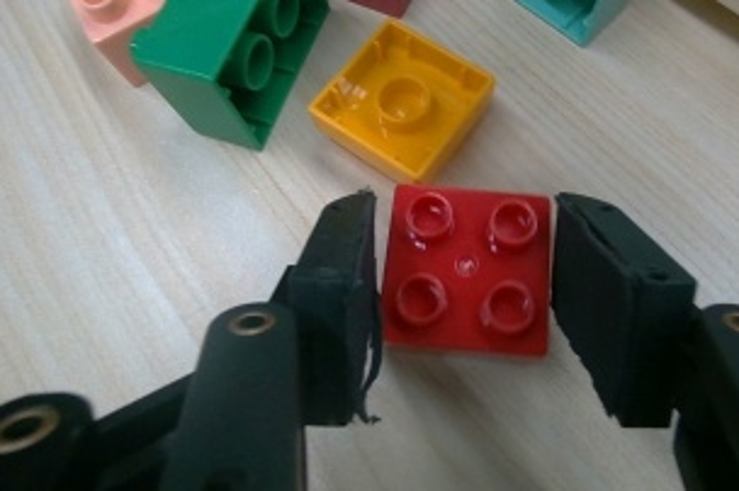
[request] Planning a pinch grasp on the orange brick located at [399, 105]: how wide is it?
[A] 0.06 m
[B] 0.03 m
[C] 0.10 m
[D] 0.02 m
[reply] B
